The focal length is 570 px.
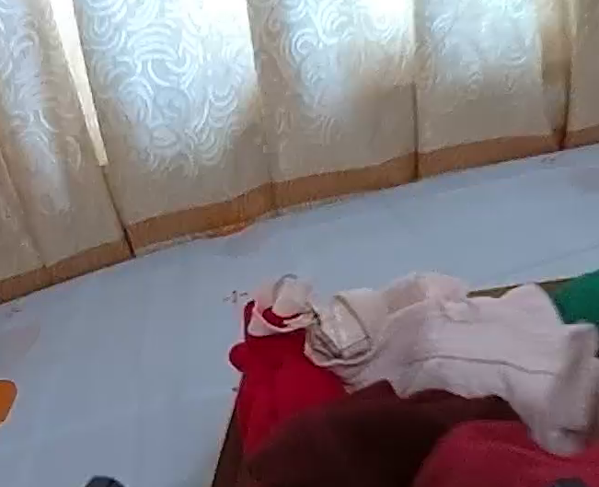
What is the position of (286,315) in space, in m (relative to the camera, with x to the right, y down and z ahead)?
(-0.006, 0.036, 0.279)

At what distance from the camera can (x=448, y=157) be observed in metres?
0.61

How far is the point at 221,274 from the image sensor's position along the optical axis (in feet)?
1.67

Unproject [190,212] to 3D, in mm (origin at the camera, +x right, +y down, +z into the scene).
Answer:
(-114, -34, 590)

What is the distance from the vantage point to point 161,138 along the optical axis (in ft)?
1.79

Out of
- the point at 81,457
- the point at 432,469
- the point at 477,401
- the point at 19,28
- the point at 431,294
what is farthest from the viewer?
the point at 19,28

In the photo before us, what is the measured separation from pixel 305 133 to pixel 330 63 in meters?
0.08

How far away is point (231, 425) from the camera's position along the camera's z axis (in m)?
0.28

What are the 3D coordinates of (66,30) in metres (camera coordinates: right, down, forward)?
(-0.219, -0.207, 0.477)

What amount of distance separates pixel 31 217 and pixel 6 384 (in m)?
0.20

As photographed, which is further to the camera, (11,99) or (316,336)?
(11,99)

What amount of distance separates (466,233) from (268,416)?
0.30 metres

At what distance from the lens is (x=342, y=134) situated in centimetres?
58.1

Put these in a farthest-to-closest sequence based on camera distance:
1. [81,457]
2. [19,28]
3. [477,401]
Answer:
[19,28], [81,457], [477,401]

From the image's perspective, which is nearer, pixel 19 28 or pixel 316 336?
pixel 316 336

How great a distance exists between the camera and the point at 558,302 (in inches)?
11.21

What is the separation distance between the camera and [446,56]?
0.56 m

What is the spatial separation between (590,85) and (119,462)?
0.62 metres

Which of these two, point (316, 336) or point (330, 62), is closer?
point (316, 336)

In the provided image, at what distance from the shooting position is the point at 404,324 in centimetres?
24.3

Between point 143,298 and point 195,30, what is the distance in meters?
0.25

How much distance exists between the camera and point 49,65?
1.586 feet

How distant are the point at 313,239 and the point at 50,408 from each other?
279 mm
